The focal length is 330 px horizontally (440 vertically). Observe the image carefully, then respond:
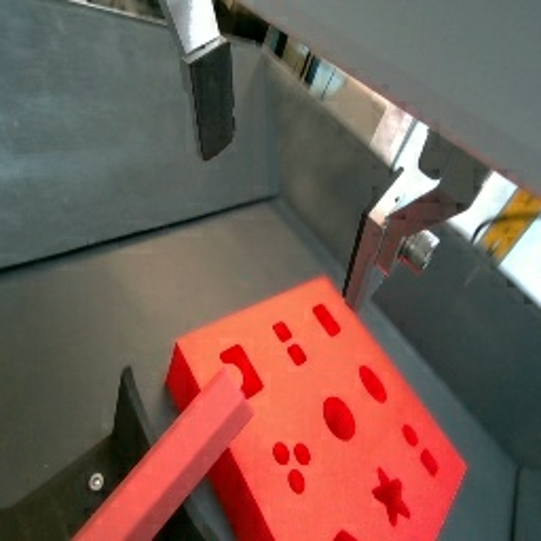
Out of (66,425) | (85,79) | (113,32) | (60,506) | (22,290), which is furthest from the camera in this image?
(113,32)

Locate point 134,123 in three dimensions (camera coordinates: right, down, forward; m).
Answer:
(-0.167, -0.141, 0.421)

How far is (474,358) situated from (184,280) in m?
0.42

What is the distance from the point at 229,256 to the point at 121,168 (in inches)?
6.46

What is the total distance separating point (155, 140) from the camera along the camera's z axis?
0.44 metres

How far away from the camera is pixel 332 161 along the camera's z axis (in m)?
0.57

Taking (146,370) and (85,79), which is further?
(85,79)

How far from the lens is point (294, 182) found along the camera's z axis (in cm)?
61.4

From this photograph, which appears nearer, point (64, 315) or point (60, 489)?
point (60, 489)

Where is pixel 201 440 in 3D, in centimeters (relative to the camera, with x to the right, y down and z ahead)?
(-3.8, 7.8, 20.0)

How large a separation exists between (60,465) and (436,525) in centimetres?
32.0

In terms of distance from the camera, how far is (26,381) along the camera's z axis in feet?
0.90

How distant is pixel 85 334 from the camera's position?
1.040ft

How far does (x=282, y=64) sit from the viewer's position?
61.0cm

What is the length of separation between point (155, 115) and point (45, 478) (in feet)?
1.11

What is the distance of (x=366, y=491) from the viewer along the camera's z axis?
0.28 metres

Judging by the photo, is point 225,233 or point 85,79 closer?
point 85,79

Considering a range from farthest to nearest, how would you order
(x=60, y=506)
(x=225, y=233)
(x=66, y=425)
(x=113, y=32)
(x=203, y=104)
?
1. (x=225, y=233)
2. (x=113, y=32)
3. (x=66, y=425)
4. (x=60, y=506)
5. (x=203, y=104)

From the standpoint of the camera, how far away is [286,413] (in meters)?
0.30

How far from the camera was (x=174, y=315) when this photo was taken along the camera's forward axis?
0.37m

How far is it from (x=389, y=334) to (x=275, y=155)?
31.8cm

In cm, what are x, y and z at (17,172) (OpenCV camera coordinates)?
(-24.6, -7.4, 32.7)

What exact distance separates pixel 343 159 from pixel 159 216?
0.31 meters
